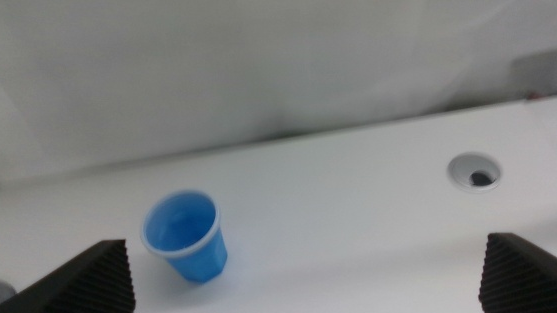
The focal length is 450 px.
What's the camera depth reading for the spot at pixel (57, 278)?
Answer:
Around 0.095 metres
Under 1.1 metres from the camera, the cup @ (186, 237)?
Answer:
Yes
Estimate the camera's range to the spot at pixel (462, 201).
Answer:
Around 0.477 metres
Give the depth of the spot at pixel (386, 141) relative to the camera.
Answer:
Around 0.549 metres
